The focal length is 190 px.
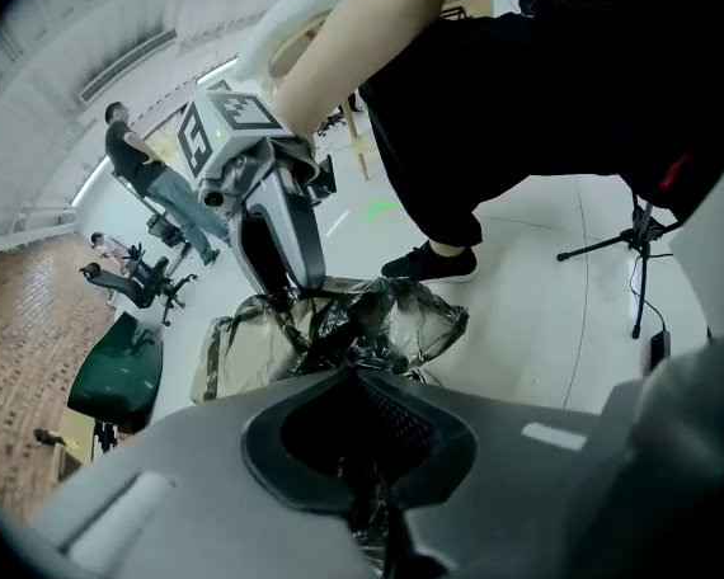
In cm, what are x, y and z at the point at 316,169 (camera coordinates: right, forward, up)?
(-4.1, 15.6, 11.2)

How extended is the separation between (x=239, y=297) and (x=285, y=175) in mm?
1164

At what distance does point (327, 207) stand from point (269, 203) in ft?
3.587

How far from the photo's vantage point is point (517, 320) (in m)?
0.402

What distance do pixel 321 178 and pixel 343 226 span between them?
2.479 ft

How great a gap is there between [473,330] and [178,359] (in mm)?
1850

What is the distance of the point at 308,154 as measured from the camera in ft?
0.480

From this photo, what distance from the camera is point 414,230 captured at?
703 mm

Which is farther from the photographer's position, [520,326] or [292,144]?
[520,326]

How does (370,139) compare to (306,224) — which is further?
(370,139)

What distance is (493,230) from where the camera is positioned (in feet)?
1.794

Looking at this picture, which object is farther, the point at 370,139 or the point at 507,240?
the point at 370,139

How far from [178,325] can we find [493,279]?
239.3 cm

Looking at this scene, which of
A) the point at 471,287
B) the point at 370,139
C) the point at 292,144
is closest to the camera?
the point at 292,144

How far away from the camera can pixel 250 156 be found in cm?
11.9

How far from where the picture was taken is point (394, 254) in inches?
26.95

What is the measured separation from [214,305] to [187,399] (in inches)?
26.61

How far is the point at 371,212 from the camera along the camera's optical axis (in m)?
0.883

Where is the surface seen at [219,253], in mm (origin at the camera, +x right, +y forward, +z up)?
(-1640, 1844, 402)

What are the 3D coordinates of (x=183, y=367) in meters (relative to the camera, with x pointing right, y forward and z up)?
(-1.238, 0.985, -0.574)

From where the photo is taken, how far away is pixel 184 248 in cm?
326.8

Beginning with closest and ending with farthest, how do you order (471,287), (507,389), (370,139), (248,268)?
(248,268) < (507,389) < (471,287) < (370,139)

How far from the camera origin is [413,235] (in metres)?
0.691
